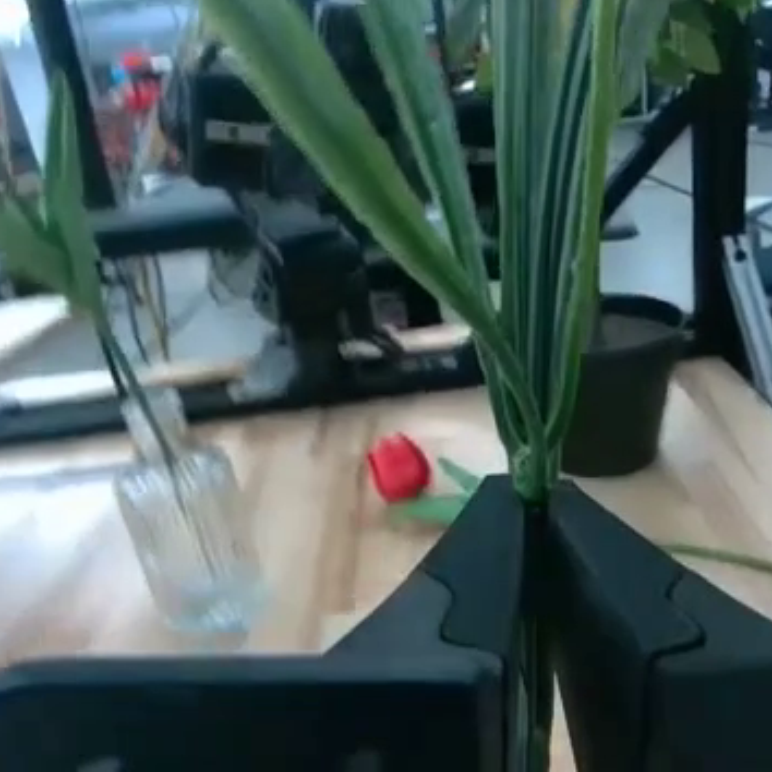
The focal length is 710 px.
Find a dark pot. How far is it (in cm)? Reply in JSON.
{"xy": [637, 350], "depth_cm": 42.8}
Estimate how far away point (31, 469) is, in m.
0.596
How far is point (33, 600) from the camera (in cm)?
43.1
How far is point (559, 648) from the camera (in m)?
0.088
